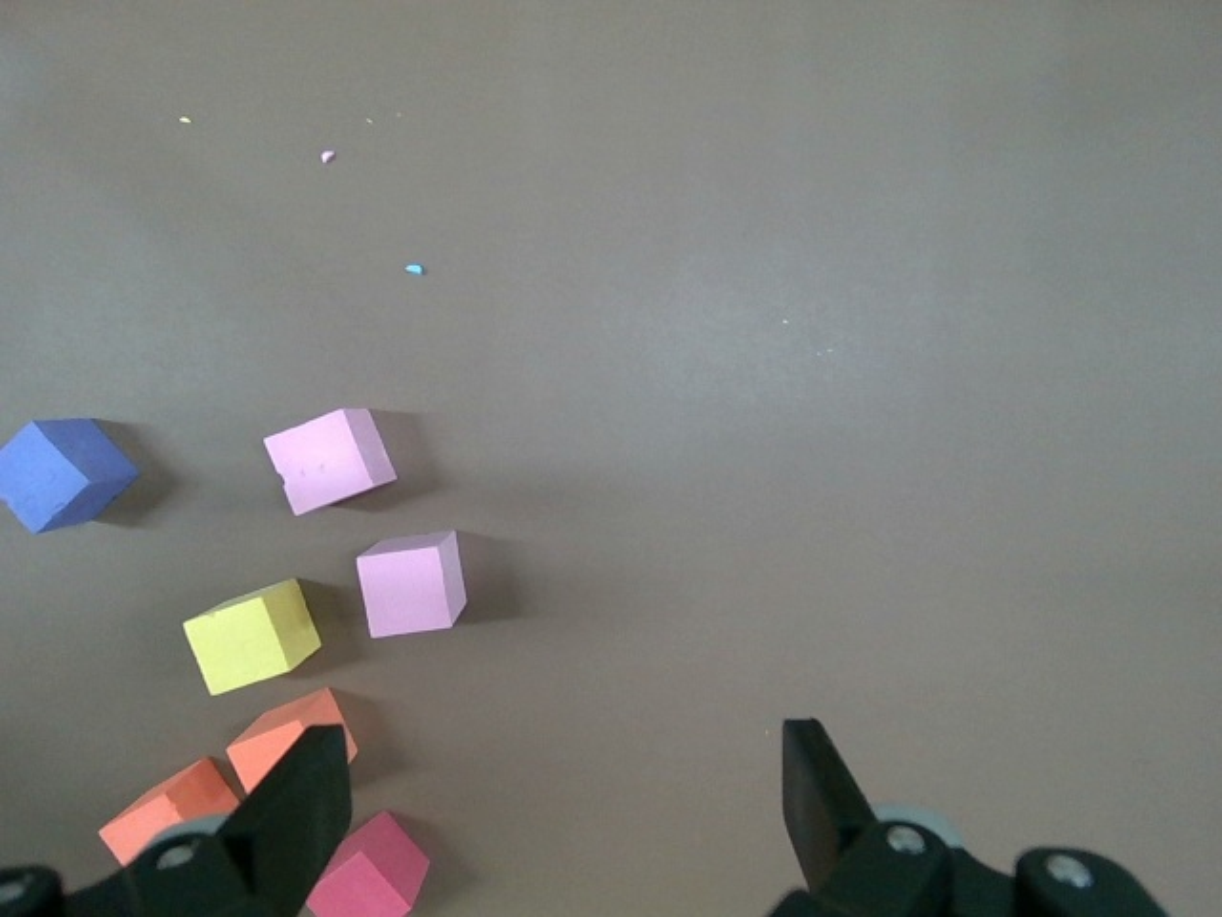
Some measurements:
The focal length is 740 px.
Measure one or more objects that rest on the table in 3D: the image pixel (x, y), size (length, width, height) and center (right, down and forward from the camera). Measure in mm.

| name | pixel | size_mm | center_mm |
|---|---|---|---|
| pink cube | [335, 457] | [71, 60, 58] | [-202, 0, 553] |
| yellow cube | [266, 633] | [73, 62, 58] | [-268, 132, 564] |

